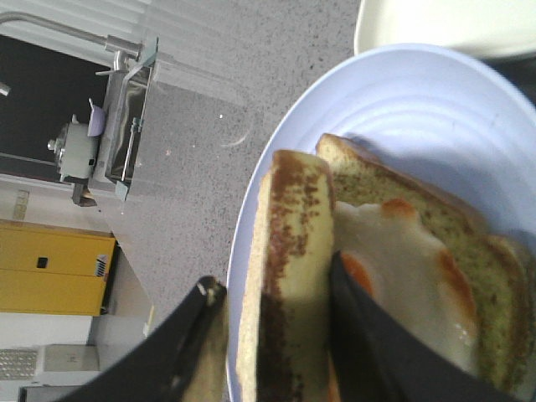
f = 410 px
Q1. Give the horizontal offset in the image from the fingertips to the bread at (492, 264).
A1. 7 centimetres to the right

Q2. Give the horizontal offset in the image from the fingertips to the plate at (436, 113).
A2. 7 centimetres to the right

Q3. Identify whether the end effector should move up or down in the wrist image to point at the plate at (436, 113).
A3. Up

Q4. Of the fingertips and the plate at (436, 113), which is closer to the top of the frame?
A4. The plate at (436, 113)

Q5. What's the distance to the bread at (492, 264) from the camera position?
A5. ~13 centimetres

